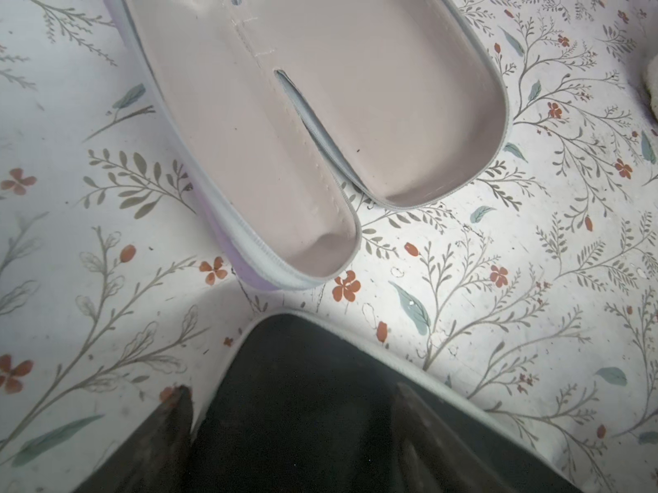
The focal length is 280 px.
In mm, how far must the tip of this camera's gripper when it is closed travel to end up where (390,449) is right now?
34

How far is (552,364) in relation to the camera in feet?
0.58

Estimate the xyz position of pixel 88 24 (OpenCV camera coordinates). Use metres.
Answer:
(-0.128, -0.111, 0.131)

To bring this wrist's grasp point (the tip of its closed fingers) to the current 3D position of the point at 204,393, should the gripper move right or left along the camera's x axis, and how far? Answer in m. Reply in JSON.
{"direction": "left", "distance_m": 0.041}

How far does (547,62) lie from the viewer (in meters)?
0.26

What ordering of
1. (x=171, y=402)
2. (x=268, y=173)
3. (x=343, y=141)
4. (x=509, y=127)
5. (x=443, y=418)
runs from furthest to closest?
(x=509, y=127), (x=343, y=141), (x=268, y=173), (x=443, y=418), (x=171, y=402)

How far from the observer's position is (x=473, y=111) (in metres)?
0.16

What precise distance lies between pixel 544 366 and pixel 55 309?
0.808 feet

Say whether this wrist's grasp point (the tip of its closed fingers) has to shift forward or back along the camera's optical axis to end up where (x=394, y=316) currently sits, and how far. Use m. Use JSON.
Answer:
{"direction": "forward", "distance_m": 0.053}

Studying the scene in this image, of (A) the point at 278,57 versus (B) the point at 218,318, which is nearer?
(B) the point at 218,318

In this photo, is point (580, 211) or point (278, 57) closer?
point (278, 57)

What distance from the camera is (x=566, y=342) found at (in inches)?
7.23

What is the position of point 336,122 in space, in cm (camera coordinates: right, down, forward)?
(0.3, -6.5, 15.5)

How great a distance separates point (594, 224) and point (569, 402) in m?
0.12

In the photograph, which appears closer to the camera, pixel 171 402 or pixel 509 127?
pixel 171 402

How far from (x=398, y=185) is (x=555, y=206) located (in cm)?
12.7

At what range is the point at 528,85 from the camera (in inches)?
9.44

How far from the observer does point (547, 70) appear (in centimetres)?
25.3

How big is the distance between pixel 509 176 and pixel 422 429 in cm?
18.5

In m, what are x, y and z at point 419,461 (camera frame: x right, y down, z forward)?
(0.025, 0.056, 0.081)

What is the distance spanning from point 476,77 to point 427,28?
3.7cm

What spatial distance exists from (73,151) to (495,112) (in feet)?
0.68

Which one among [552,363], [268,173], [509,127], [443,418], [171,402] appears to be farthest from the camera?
[509,127]

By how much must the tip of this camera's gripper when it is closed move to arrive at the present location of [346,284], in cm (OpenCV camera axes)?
(1.9, -3.1, 4.8)

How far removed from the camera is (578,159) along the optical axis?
0.769 feet

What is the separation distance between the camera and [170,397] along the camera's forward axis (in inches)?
3.24

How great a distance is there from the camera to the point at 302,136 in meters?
0.14
